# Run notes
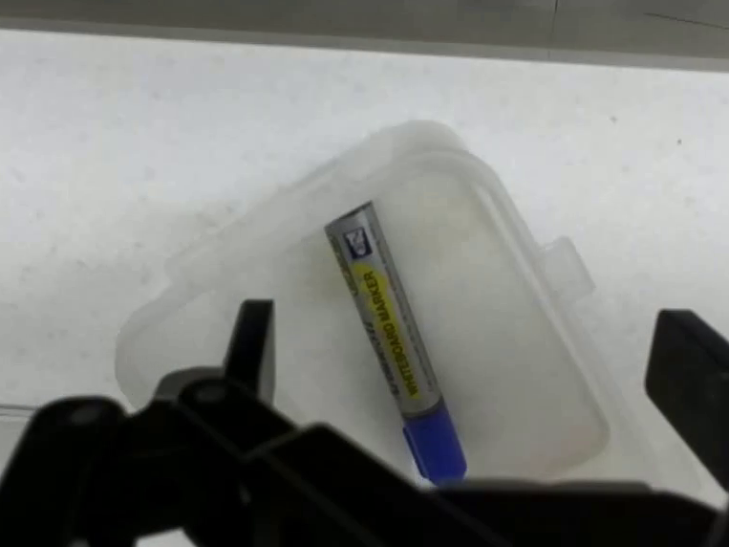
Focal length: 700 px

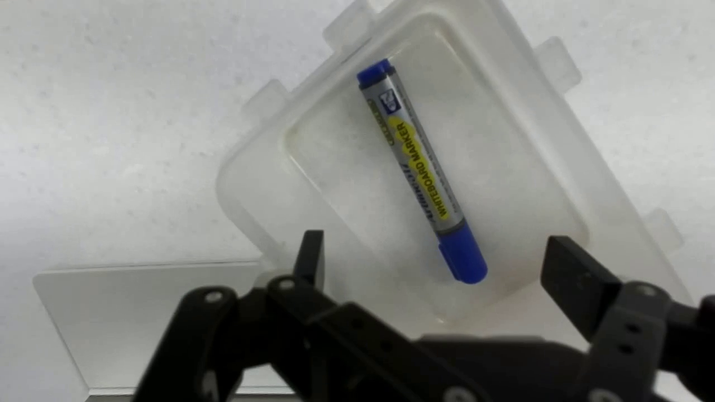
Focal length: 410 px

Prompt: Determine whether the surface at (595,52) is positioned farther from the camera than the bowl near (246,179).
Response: no

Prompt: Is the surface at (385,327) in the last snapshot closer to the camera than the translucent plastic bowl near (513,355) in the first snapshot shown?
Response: yes

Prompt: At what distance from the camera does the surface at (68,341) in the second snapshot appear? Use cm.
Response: 26.9

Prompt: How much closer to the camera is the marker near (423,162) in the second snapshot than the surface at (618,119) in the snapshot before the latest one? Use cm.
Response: 4.1

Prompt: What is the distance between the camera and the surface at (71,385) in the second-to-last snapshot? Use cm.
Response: 29.2

